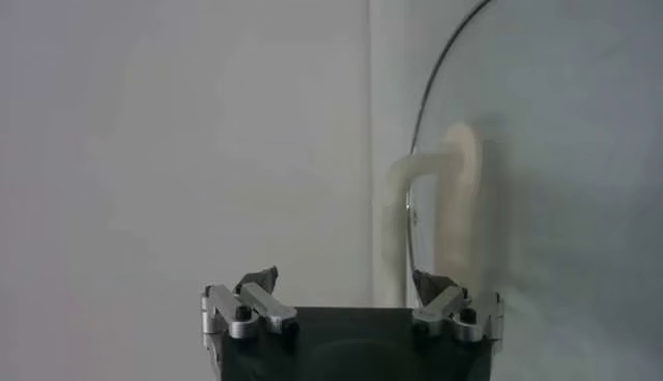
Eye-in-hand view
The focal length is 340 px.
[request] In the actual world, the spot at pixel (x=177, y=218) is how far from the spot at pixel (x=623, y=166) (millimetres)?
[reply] The spot at pixel (x=177, y=218) and the spot at pixel (x=623, y=166) are 526 mm apart.
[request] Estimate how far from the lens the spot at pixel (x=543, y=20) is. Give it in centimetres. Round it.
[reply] The estimated depth of the spot at pixel (x=543, y=20) from the camera is 15 cm.
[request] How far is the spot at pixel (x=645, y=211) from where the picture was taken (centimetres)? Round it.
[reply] Measured from the camera, the spot at pixel (x=645, y=211) is 12 cm away.
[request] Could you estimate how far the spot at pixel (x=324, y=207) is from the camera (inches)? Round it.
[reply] In this image, the depth of the spot at pixel (x=324, y=207) is roughly 21 in.
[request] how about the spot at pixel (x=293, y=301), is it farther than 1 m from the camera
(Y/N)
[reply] N
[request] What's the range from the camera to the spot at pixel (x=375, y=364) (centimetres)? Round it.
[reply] The estimated depth of the spot at pixel (x=375, y=364) from the camera is 13 cm.
